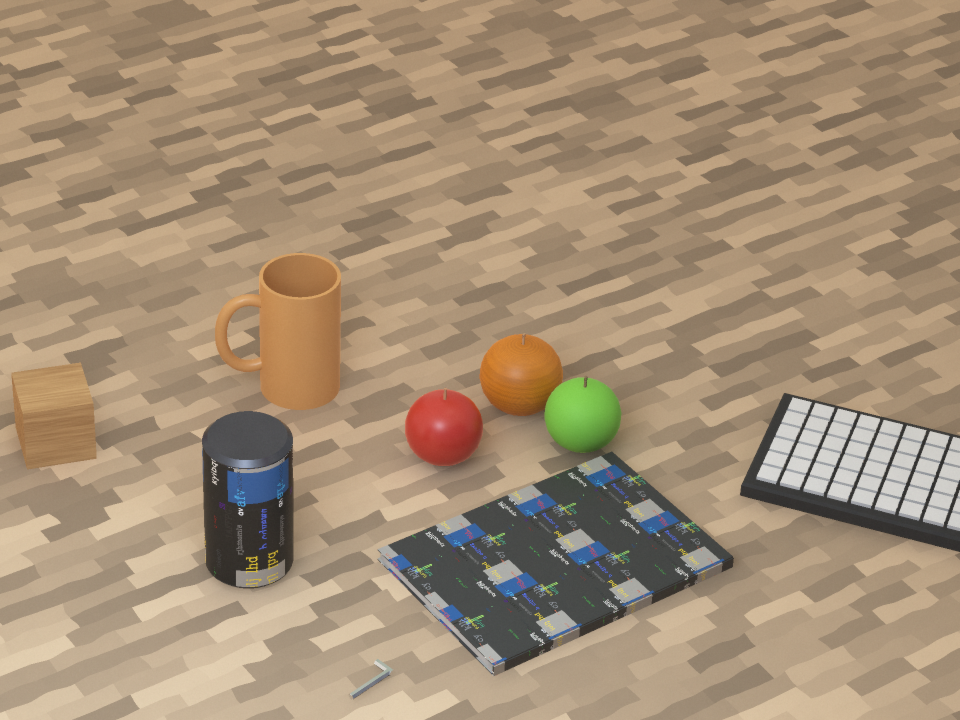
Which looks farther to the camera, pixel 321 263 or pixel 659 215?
pixel 659 215

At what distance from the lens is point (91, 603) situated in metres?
1.963

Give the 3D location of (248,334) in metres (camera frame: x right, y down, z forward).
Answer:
(-0.195, -0.021, 2.242)

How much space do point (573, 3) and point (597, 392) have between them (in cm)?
73.5

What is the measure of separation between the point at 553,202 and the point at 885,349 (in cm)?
34.9

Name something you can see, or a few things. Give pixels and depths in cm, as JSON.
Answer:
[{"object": "mug", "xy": [292, 331], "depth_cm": 211.5}, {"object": "book", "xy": [553, 561], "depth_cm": 200.6}]

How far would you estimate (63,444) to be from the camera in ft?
6.831

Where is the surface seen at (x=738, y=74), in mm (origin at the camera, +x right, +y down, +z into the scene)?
(255, -281, 2625)

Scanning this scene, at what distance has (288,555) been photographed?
78.13 inches

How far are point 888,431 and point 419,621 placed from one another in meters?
0.435

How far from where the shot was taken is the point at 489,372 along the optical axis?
7.013ft

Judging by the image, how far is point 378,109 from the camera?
254.4cm

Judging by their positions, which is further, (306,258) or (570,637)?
(306,258)

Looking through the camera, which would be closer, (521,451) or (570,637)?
(570,637)

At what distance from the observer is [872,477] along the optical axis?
6.865ft

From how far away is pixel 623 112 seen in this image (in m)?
2.557

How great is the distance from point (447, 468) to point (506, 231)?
1.131 feet

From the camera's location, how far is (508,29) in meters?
2.679
